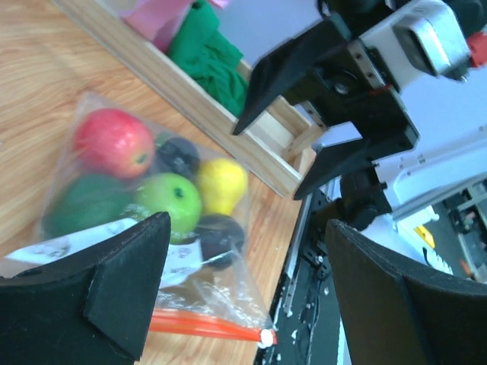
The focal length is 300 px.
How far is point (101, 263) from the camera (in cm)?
8.2
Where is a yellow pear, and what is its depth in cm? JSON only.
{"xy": [222, 179], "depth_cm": 37.4}
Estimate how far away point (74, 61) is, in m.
0.412
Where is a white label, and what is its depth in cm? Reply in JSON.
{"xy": [185, 258], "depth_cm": 25.5}
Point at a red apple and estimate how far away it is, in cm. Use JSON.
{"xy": [114, 142], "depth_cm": 29.5}
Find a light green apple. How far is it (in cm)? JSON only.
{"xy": [170, 193], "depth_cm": 30.1}
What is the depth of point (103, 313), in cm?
8.2
